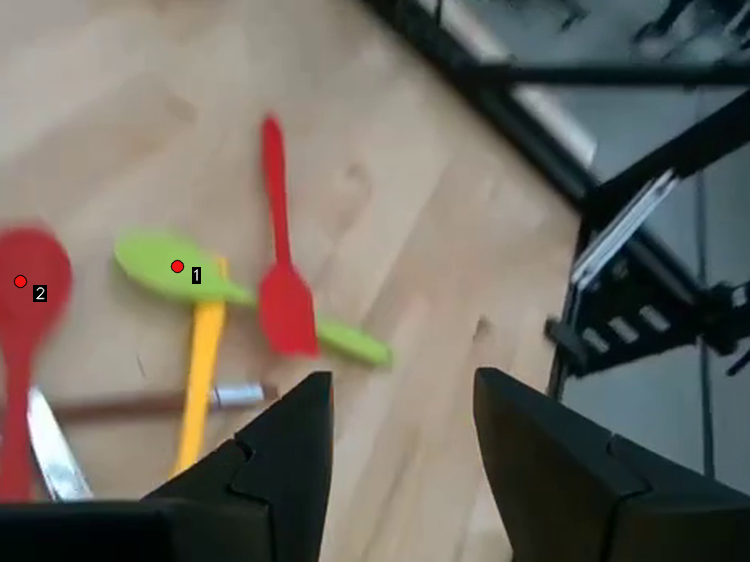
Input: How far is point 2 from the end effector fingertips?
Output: 0.227 meters
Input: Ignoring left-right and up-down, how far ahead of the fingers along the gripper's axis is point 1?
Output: 0.191 meters
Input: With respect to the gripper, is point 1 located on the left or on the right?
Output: Left
